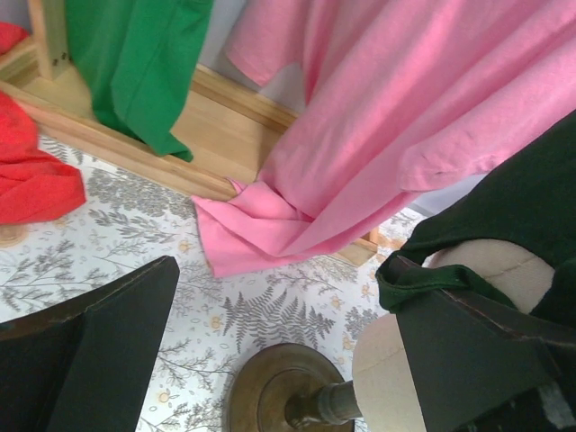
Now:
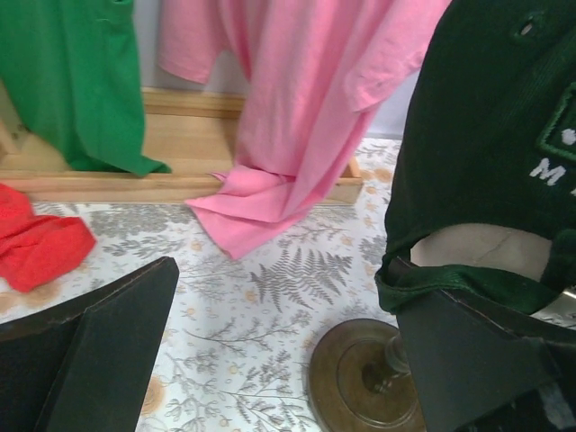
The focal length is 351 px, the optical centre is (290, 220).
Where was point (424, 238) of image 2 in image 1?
moved
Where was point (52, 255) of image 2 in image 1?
[33, 198]
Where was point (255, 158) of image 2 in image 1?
[279, 182]
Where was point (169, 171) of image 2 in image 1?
[189, 159]
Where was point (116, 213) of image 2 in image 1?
[119, 180]
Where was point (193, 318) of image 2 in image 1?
hidden
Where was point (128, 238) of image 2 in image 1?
[119, 210]
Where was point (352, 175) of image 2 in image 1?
[368, 239]
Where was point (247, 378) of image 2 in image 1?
[174, 413]
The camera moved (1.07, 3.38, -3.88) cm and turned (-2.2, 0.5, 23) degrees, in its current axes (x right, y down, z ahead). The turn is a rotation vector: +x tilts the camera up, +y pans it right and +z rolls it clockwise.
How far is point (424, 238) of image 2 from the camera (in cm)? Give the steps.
Match in image 1: it moved, so can't triangulate
Depth ≈ 13.0 cm
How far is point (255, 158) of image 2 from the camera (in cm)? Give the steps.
Match in image 1: (279, 182)
Lens distortion: small
With the camera's turn undone = (279, 182) rotated by (2.2, -0.5, -23) degrees = (259, 177)
Disparity in y = 177 − 158 = 19 px
Pixels from centre = 177 − 220 = -43 px
Depth = (focal length × move down − pixels from centre × move ahead) ÷ disparity = (351 × 3.38 − (-43) × (-3.88)) ÷ 19 = (1186.38 − 166.84) ÷ 19 = 1019.54 ÷ 19 = 53.7 cm
